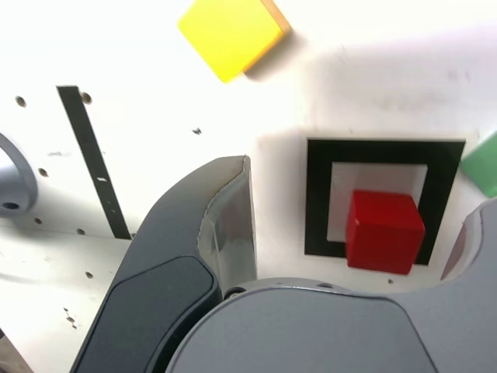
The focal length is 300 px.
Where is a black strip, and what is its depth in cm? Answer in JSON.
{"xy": [70, 93], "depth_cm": 23.3}
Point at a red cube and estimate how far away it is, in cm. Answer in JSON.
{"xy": [385, 227], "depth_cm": 18.4}
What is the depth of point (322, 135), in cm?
20.6
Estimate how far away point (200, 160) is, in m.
0.237
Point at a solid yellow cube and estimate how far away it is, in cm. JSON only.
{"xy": [231, 33], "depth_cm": 14.9}
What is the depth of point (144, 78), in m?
0.213
